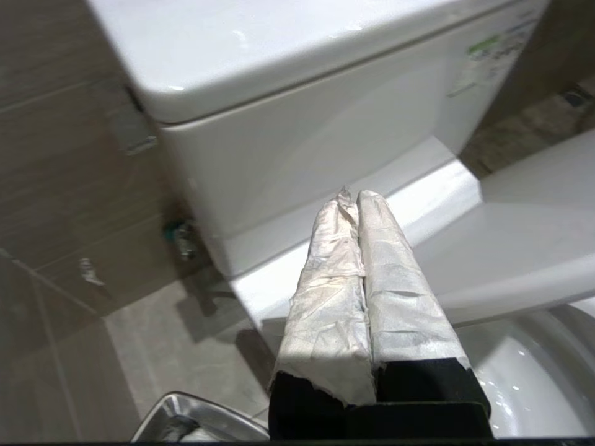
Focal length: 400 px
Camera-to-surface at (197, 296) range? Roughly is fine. 101 cm
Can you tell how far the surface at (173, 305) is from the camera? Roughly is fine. 101 cm
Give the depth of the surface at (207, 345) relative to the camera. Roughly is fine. 95 cm
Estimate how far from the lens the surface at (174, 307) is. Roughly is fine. 100 cm
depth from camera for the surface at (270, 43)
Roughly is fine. 30 cm
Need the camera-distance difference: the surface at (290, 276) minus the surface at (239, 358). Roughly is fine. -39 cm
